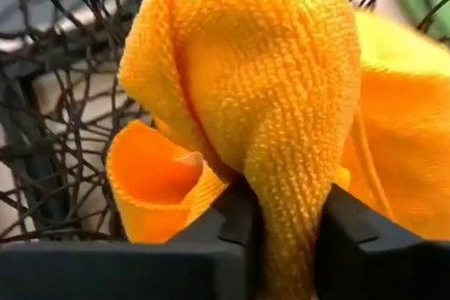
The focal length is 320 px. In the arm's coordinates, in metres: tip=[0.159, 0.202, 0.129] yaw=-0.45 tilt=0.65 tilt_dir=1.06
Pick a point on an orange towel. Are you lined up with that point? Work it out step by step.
Orange towel: pixel (283, 213)
Spot straight below the gripper: (283, 182)
Gap right in the picture ≈ -0.004 m
Gap up in the picture ≈ -0.012 m
Picture right, in the arm's axes = (cos(yaw), sin(yaw)) = (cos(-0.45), sin(-0.45)) = (0.900, -0.435)
Picture up, in the arm's axes = (-sin(yaw), cos(yaw)) = (0.435, 0.900)
Move = gap right · picture right + gap up · picture up = -0.004 · (0.900, -0.435) + (-0.012) · (0.435, 0.900) = (-0.009, -0.009) m
Goal = tip + move = (0.159, 0.202) + (-0.009, -0.009) = (0.150, 0.193) m
Distance to move = √((-0.009)² + (-0.009)²) = 0.013 m
Lined up (within 0.02 m)? 0.013 < 0.02, so yes
